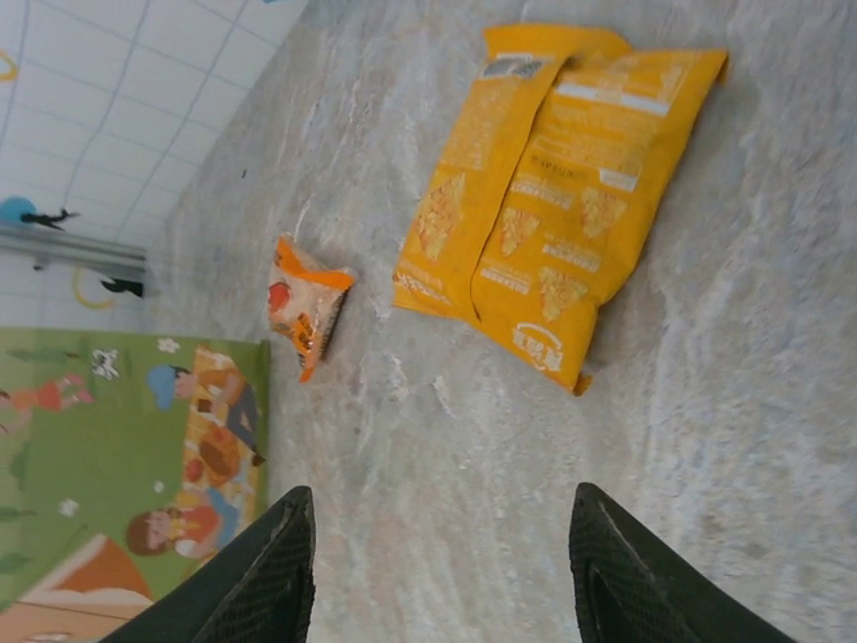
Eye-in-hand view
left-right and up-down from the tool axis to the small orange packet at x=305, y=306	Left by 0.09 meters and down by 0.07 meters.
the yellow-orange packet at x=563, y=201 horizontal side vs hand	Right.
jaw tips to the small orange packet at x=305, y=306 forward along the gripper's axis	0.25 meters.
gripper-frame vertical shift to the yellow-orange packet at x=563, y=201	Up by 0.03 meters.
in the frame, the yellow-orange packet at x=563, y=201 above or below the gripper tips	Above.
